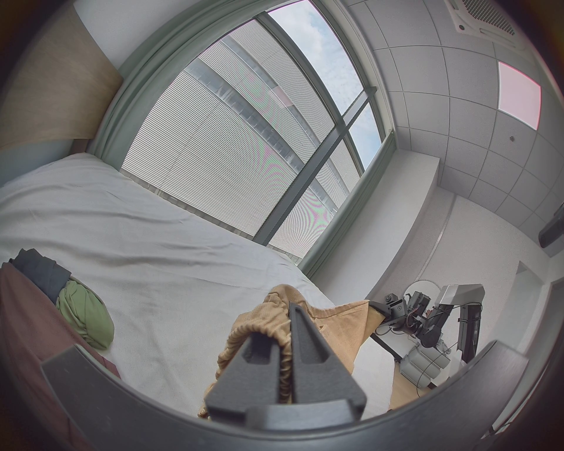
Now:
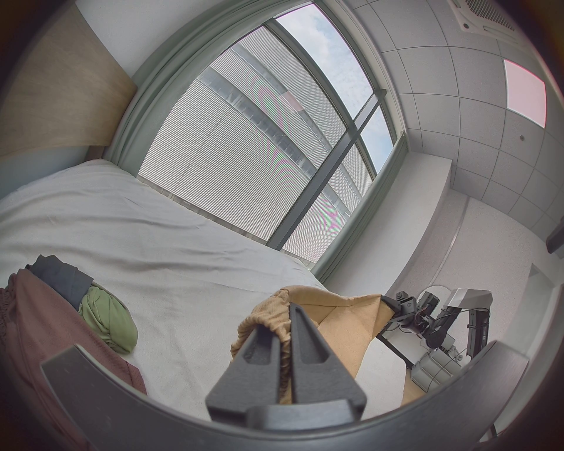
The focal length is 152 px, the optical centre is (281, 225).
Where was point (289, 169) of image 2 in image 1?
[278, 165]
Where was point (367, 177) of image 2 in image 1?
[355, 173]
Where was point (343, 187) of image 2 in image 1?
[331, 183]
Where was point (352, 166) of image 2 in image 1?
[341, 162]
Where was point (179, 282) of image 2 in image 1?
[158, 277]
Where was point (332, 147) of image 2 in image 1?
[320, 143]
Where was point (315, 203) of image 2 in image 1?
[302, 197]
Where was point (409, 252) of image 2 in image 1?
[395, 247]
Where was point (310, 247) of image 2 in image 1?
[297, 242]
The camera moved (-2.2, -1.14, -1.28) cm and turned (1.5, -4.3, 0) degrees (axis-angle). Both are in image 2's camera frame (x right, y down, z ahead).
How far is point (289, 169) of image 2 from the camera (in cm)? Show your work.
Match in image 1: (278, 165)
Lens distortion: small
With the camera's turn undone = (278, 165) rotated by (-1.5, 4.3, 0) degrees = (289, 169)
Parallax in x = 289 − 289 = 0 px, too small to triangulate
Depth ≈ 141.5 cm
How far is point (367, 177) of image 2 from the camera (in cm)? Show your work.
Match in image 1: (355, 173)
Lens distortion: too large to triangulate
Depth ≈ 196.8 cm
